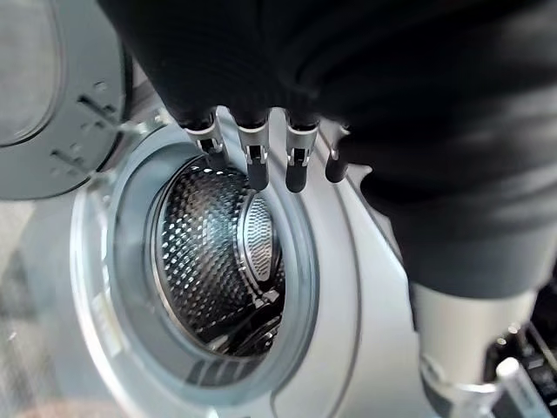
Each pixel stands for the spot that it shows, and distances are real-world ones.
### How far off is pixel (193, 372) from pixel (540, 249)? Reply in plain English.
403 mm or so.

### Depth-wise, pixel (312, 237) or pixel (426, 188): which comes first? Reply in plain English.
Pixel (426, 188).

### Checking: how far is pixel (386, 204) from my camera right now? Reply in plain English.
That's 71 mm.

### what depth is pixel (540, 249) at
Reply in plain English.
Roughly 59 mm from the viewpoint.

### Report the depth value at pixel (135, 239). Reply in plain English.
I'd estimate 436 mm.

